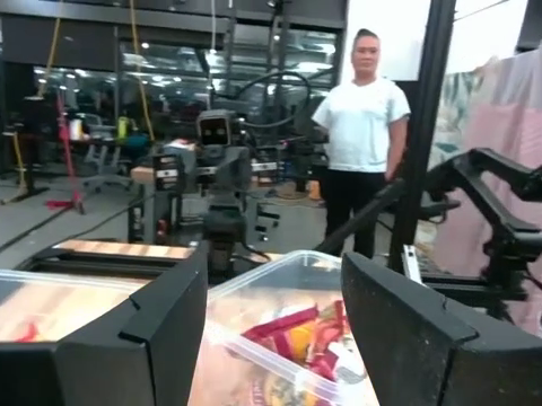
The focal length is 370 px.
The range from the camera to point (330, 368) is 31 cm.
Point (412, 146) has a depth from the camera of 74 cm.
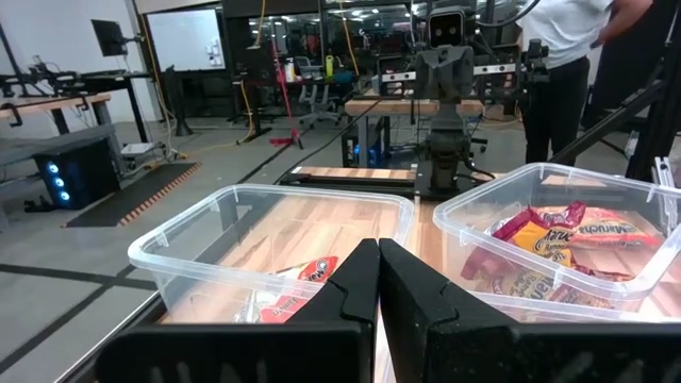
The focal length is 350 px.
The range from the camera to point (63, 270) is 208 cm.
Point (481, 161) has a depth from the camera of 320 cm.
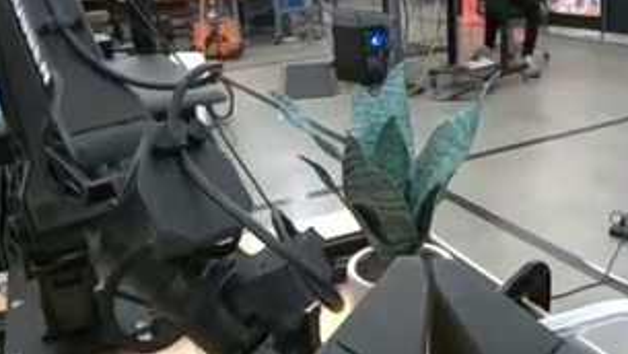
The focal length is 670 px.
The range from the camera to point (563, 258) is 261 cm.
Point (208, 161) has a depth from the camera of 41 cm.
